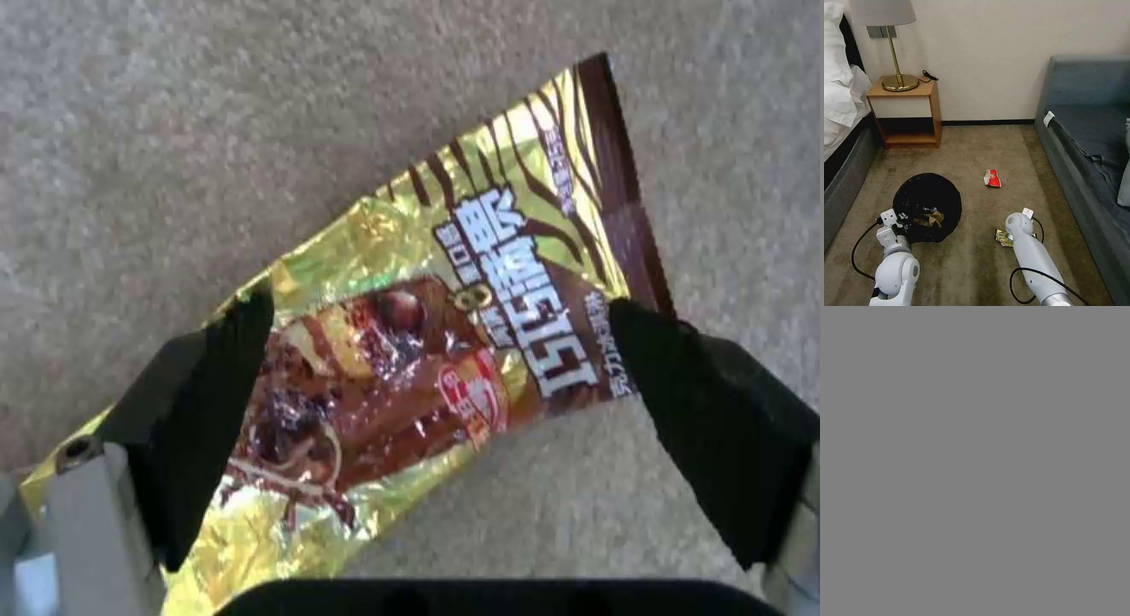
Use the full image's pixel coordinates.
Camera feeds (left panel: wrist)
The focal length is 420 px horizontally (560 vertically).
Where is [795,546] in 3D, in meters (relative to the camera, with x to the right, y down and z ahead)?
(0.067, 0.031, 0.073)

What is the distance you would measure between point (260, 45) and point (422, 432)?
10.6 cm

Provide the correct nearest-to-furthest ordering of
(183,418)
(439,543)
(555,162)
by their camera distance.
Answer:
(183,418) → (555,162) → (439,543)

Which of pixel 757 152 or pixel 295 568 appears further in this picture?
pixel 757 152

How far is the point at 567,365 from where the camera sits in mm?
134

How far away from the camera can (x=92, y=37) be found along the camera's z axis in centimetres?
12.5

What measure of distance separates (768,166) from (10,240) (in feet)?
0.842

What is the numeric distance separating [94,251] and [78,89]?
3.7 cm

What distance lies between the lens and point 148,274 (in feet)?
0.430

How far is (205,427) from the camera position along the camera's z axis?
3.36 inches

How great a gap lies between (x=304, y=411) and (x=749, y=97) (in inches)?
7.02

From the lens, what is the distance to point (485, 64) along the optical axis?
140 mm

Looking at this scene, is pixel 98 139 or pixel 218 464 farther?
pixel 98 139

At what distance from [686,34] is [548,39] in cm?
5.1

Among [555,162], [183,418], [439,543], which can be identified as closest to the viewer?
[183,418]

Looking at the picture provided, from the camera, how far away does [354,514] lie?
0.433ft

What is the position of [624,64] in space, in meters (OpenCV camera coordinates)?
(0.075, -0.065, 0.146)

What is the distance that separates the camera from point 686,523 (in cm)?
15.5

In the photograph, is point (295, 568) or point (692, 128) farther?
point (692, 128)

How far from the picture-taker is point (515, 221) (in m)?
0.128

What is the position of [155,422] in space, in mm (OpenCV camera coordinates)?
(-44, 14, 71)

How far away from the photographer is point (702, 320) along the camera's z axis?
0.154 m

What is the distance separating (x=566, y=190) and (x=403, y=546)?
0.339 feet
